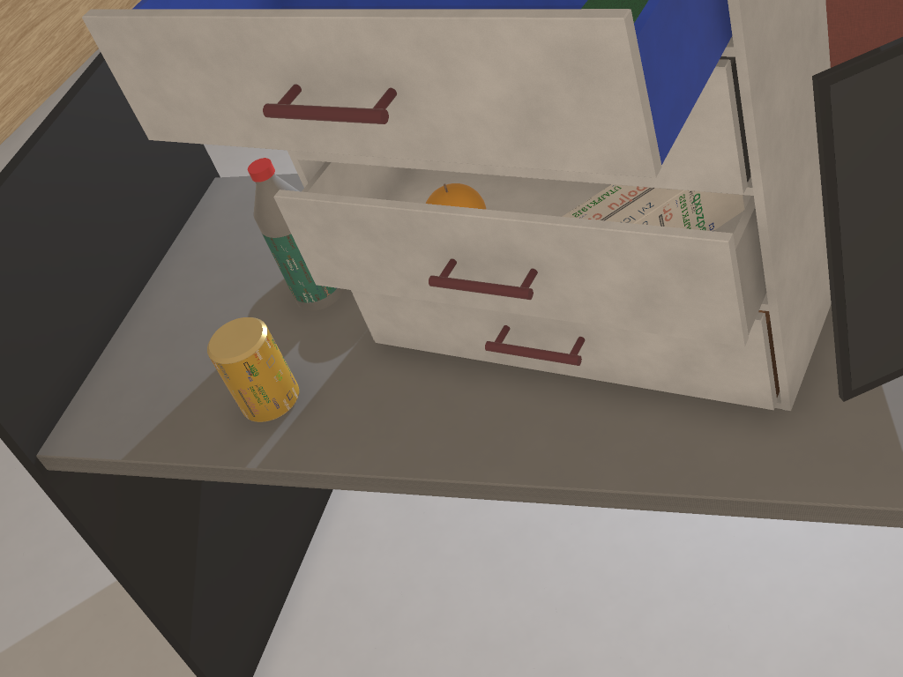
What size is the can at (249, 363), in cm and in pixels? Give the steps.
Actual size ≈ 12.6 cm
Edge pixels: (227, 322), (279, 417)
Size in the image = √((279 - 227)² + (417 - 322)²) = 108 px
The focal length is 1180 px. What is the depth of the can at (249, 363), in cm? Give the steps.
Distance = focal length · actual size / size in the image = 1180 · 12.6 / 108 = 137.7 cm
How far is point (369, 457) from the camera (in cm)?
131.5
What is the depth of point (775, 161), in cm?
102.7
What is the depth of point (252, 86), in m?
0.951
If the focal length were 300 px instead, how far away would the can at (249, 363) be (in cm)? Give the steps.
Distance = focal length · actual size / size in the image = 300 · 12.6 / 108 = 35.0 cm
